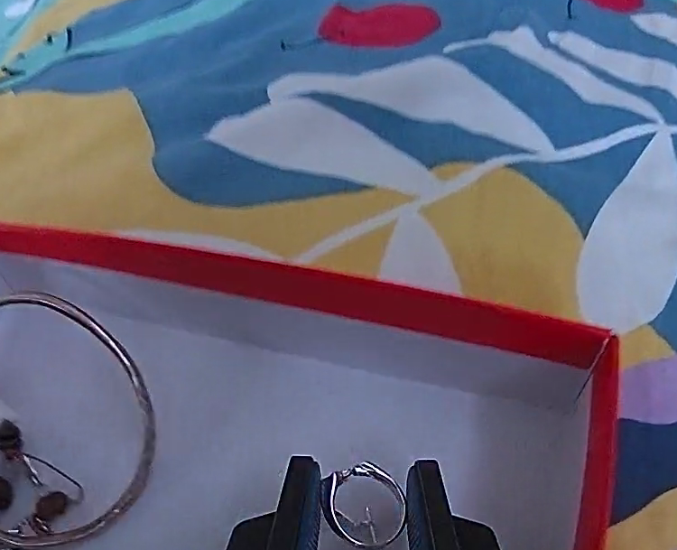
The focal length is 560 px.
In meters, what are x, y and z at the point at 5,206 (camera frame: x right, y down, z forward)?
(-0.148, -0.034, 0.216)

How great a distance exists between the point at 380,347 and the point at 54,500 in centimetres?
10.3

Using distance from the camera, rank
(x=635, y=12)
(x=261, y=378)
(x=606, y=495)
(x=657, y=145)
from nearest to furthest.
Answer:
(x=606, y=495), (x=261, y=378), (x=657, y=145), (x=635, y=12)

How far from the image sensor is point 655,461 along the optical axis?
0.122m

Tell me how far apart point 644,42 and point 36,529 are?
32.8 centimetres

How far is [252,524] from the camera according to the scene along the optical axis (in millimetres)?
93

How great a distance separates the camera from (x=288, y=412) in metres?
0.147

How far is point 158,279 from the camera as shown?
0.490ft

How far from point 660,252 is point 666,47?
149 millimetres

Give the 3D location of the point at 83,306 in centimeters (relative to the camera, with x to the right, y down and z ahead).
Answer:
(-8.5, 0.9, 17.1)

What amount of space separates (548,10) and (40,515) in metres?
0.312

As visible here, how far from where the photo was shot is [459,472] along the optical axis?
5.14 inches

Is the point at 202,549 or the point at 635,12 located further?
the point at 635,12

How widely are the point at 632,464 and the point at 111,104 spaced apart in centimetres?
25.1

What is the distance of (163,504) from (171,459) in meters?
0.013

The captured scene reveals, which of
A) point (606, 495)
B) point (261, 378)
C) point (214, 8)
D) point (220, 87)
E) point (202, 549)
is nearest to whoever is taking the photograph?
point (606, 495)

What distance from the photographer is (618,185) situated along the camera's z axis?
177mm

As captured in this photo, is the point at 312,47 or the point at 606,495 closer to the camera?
the point at 606,495

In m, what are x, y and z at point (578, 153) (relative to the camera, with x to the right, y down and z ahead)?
(0.087, -0.046, 0.188)

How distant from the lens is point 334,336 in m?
0.143

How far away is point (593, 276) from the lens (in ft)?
0.507

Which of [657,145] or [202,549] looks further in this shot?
[657,145]

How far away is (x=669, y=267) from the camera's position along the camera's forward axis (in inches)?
6.11
